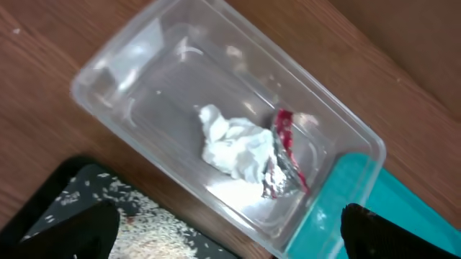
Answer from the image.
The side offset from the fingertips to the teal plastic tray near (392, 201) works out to 27.5 cm to the right.
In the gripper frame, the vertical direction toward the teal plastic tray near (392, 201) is down.
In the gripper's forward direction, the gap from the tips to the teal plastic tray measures 23.0 cm.
